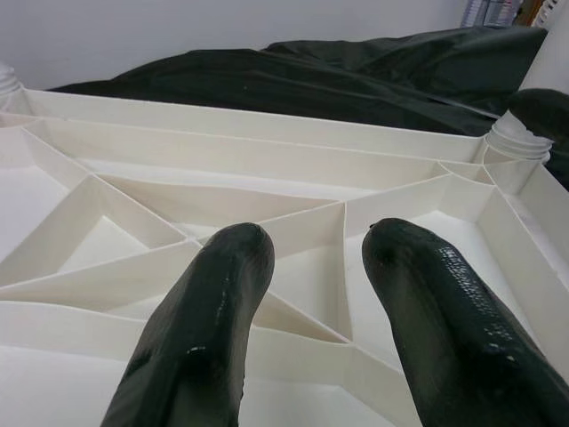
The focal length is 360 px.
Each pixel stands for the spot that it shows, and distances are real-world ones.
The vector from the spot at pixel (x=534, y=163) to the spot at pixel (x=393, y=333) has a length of 25.7 centimeters.
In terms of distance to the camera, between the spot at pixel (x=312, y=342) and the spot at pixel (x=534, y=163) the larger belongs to the spot at pixel (x=534, y=163).
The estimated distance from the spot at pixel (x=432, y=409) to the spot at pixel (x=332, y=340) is 8.7 centimeters.
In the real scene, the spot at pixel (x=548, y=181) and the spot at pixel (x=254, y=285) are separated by 27.0 centimeters, point to point.
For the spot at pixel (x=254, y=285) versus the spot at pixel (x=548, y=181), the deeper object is the spot at pixel (x=548, y=181).
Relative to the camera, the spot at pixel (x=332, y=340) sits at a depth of 15.1 centimeters.
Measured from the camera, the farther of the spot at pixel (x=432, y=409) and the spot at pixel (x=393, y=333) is the spot at pixel (x=393, y=333).
